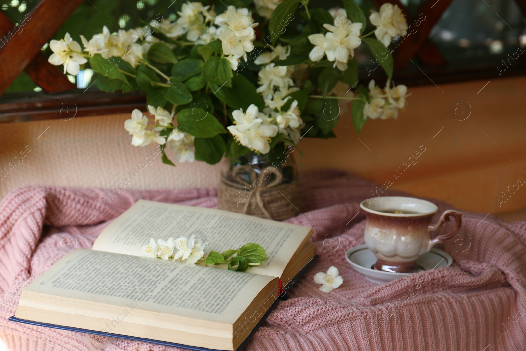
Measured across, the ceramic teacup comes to 0.088 m.
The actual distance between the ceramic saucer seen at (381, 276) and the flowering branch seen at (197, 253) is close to 0.219 m.
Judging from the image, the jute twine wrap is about 0.111 m long.
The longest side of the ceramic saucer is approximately 0.129 m.
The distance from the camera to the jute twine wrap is 0.971 m.
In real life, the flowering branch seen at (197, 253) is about 0.140 m long.
